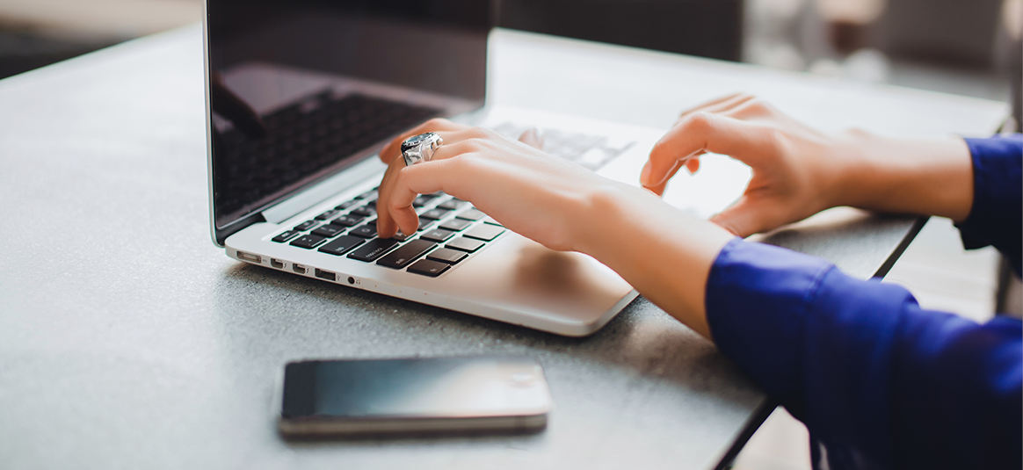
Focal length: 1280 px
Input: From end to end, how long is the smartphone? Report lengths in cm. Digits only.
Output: 12.1
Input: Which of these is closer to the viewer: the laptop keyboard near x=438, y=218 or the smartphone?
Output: smartphone
